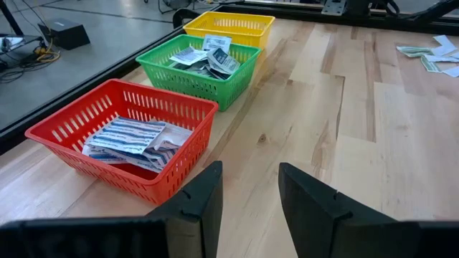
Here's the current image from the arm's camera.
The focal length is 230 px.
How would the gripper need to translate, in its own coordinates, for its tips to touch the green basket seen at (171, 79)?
Left 3.8 inches, then up 0.5 inches, then forward 9.5 inches.
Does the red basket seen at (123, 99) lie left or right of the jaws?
Left.
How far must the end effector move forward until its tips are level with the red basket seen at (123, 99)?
7.6 inches.
